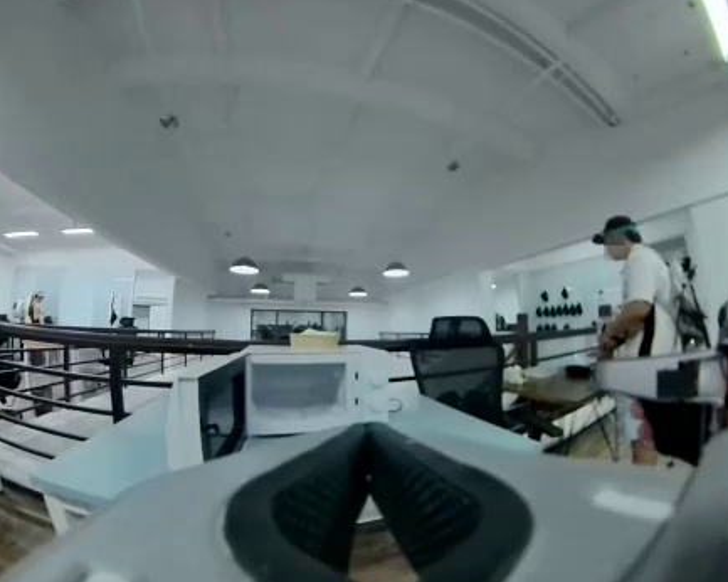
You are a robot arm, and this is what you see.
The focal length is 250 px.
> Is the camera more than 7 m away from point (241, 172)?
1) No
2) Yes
1
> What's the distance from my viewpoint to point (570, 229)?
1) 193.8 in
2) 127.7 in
2
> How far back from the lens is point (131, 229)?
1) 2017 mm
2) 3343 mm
2
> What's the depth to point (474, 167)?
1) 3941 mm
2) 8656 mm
1
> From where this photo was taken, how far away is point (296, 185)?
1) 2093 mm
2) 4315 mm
2
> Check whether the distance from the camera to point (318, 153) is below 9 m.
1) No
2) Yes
2
